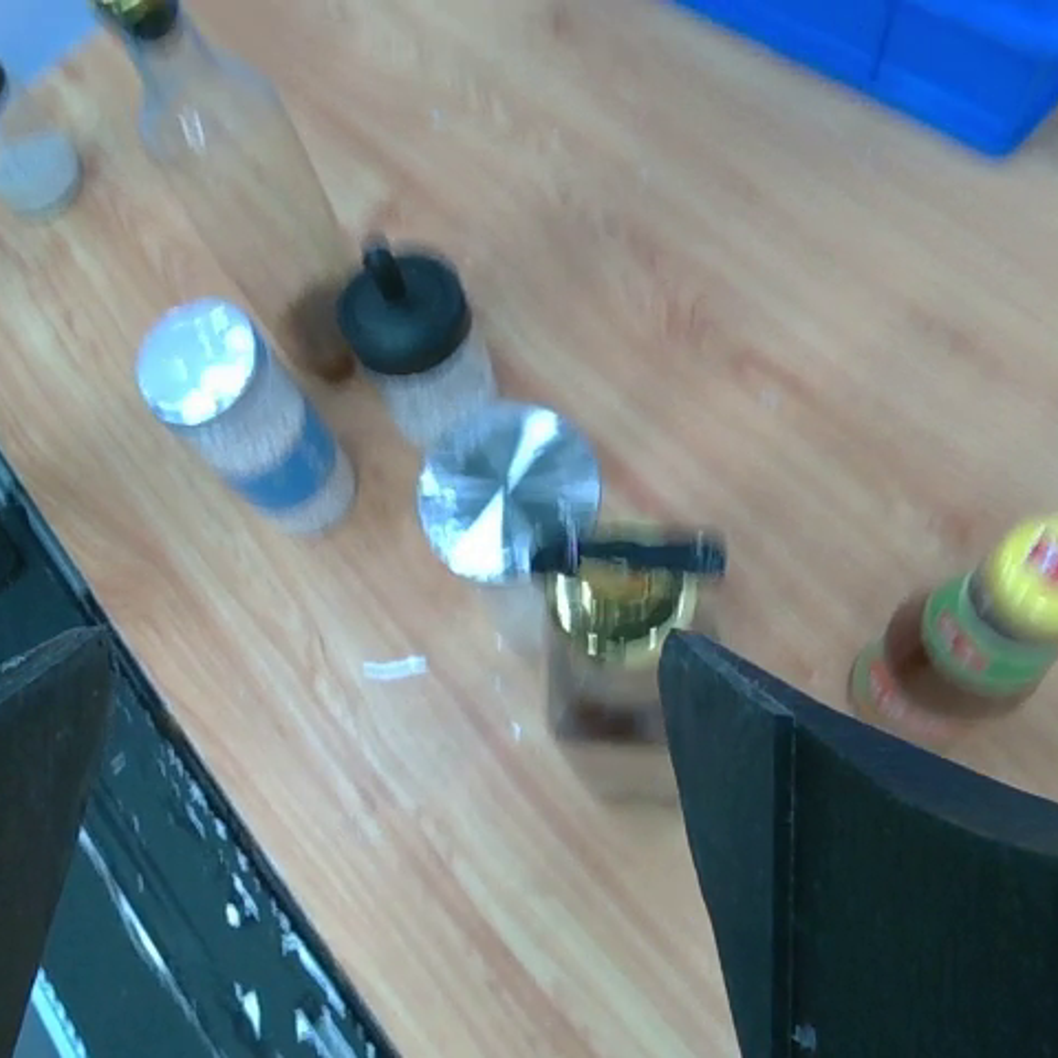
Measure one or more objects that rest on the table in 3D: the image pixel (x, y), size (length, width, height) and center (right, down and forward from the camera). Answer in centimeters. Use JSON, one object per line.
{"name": "white cylindrical container", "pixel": [206, 371], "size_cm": [6.1, 5.5, 15.0], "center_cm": [-13.0, -4.4, 46.2]}

